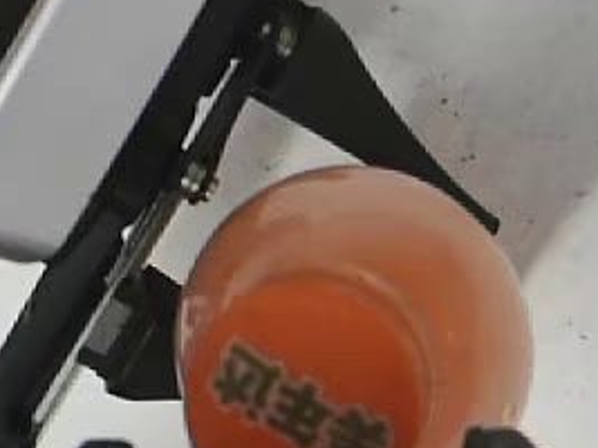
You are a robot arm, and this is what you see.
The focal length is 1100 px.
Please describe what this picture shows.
The picture shows a close view of a rounded orange object with printed characters, beside black mechanical gripper parts, above a pale surface with small dark specks.
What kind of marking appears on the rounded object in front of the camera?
It bears Chinese characters.
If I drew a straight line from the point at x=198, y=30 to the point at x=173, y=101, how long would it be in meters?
0.017 m
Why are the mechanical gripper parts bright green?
The mechanical gripper parts are not green; they are mainly black.
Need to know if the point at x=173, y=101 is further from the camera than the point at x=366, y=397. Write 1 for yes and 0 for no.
1
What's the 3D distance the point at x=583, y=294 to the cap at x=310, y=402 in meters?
0.246 m
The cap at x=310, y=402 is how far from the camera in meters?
0.123 m
